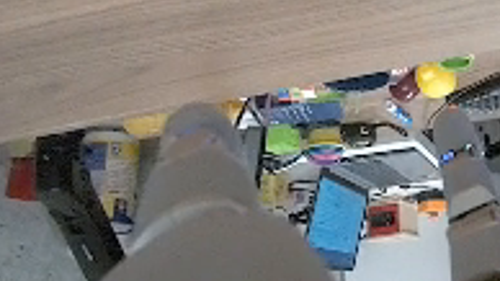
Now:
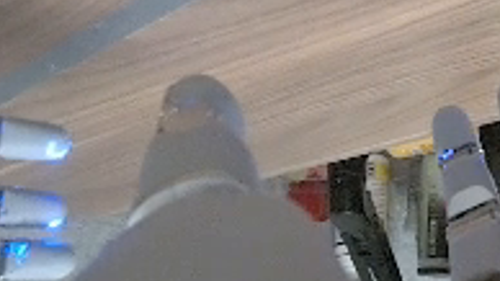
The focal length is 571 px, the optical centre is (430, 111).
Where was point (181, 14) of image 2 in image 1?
out of view
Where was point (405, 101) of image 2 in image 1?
[74, 88]
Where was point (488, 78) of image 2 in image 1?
[149, 73]
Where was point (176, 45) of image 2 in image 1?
out of view
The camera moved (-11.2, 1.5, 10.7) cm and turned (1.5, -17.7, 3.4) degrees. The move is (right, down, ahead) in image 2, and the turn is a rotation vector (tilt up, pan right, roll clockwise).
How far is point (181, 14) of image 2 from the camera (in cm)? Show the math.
In image 1: out of view, so can't triangulate
Estimated depth ≈ 28.1 cm
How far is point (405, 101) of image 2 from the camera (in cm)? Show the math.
In image 1: (74, 88)
Lens distortion: small
Corrected for the turn = (74, 88) rotated by (-1.5, 17.7, -3.4) degrees = (285, 119)
Parallax in x = 285 − 405 = -120 px
Pixels from centre = 285 − 430 = -145 px
Depth = (focal length × move right − pixels from centre × move ahead) / parallax = (571 × (-11.2) − (-145) × 10.7) / (-120) = (-6395.2 − (-1551.5)) / (-120) = -4843.7 / (-120) = 40.4 cm
